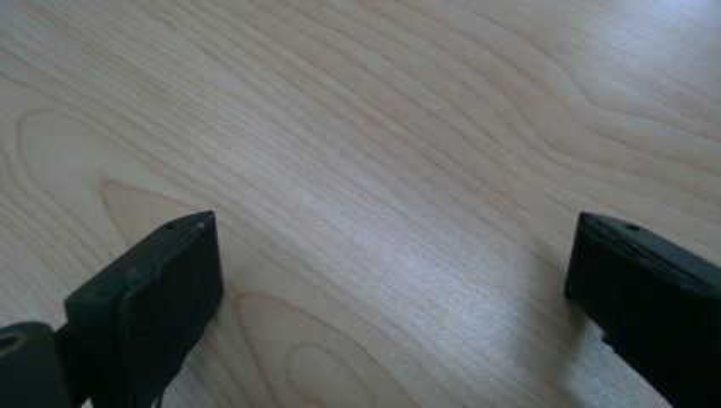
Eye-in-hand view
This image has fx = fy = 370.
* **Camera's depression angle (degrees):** 66 deg
